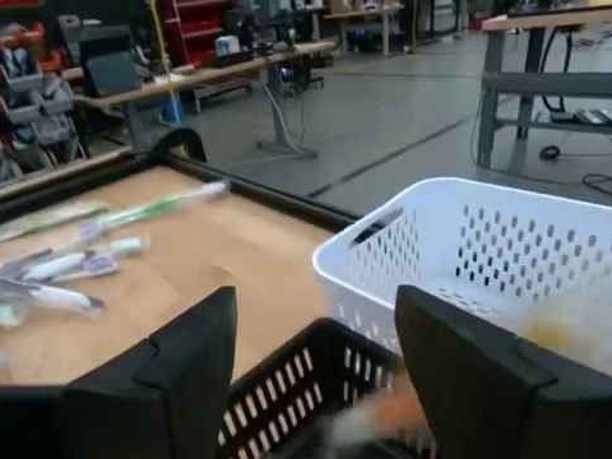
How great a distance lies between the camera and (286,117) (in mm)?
3138

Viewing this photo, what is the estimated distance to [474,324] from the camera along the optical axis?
8.2 cm

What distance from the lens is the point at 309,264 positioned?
38.3 centimetres

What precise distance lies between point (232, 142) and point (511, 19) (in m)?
2.276

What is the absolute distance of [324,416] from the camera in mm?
241

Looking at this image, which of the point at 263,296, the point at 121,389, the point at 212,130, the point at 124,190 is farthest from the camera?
the point at 212,130

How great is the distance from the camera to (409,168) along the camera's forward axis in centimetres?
268.1

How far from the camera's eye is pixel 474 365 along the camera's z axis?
0.073 m

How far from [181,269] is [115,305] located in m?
0.069

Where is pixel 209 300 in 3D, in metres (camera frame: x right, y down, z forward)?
(-0.022, 0.016, 0.092)

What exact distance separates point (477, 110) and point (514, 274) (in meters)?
3.719

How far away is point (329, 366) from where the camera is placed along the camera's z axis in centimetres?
24.5

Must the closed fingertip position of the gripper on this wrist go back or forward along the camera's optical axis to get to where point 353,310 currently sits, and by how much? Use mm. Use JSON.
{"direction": "forward", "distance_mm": 116}

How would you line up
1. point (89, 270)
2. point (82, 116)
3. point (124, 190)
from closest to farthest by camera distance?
point (89, 270), point (124, 190), point (82, 116)

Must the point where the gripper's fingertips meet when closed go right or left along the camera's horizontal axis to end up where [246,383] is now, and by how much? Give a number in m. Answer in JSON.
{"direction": "left", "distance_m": 0.033}

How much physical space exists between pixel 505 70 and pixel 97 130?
3595 millimetres

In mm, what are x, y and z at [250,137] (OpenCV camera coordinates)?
(-501, -825, 3672)

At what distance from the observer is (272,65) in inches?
103.45

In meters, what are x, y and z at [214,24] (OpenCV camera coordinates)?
(-1.078, -2.408, 4.786)

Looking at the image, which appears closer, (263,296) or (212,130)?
(263,296)

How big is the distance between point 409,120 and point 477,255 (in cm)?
348.4

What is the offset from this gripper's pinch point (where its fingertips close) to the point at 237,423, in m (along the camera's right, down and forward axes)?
(-0.038, 0.082, 0.102)

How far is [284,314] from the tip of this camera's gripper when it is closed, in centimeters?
22.1

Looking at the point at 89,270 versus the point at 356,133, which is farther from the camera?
the point at 356,133

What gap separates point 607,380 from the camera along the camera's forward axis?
0.064 m

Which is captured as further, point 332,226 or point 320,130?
point 320,130

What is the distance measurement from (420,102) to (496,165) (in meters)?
1.693
